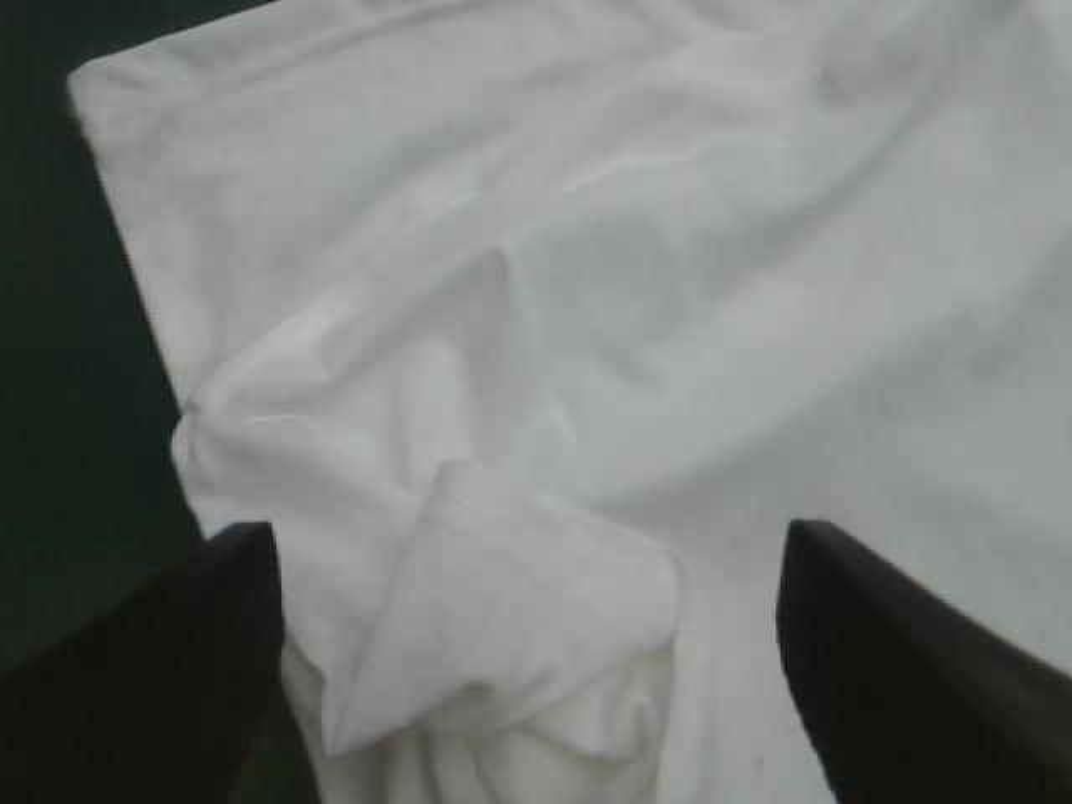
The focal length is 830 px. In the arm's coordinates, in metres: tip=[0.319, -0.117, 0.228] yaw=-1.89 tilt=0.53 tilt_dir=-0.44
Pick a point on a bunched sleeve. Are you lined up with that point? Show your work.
Bunched sleeve: at (505, 618)
Spot straight below the gripper: (510, 538)
Error right in the image ≈ -0.002 m
Error up in the image ≈ -0.021 m
Image right, in the arm's axes = (cos(yaw), sin(yaw)) = (cos(-1.89), sin(-1.89)) = (-0.314, -0.949)
Image up, in the arm's axes = (-sin(yaw), cos(yaw)) = (0.949, -0.314)
Move = error right × image right + error up × image up = -0.002 × (-0.314, -0.949) + (-0.021) × (0.949, -0.314) = (-0.019, 0.008) m
Target = tip + move = (0.319, -0.117) + (-0.019, 0.008) = (0.300, -0.109) m
Distance to move = √((-0.019)² + 0.008²) = 0.021 m
Lined up (within 0.02 m)? 0.021 ≥ 0.02, so no
